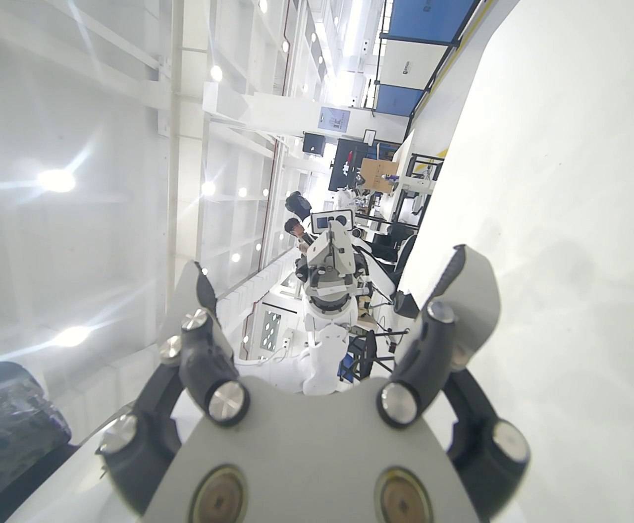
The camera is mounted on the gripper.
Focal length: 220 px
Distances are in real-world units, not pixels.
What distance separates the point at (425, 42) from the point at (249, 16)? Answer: 272.7 centimeters
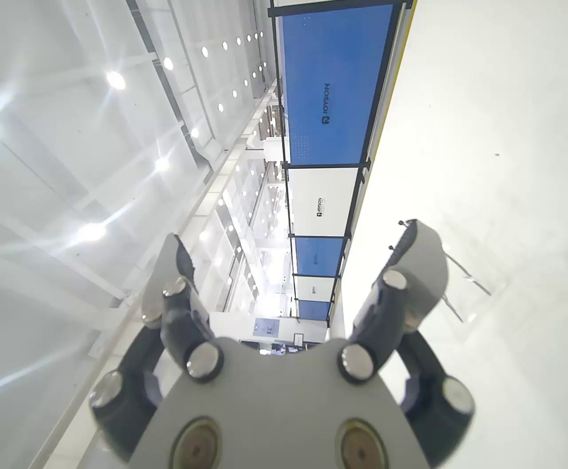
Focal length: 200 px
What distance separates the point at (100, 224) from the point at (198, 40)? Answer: 402.4 centimeters
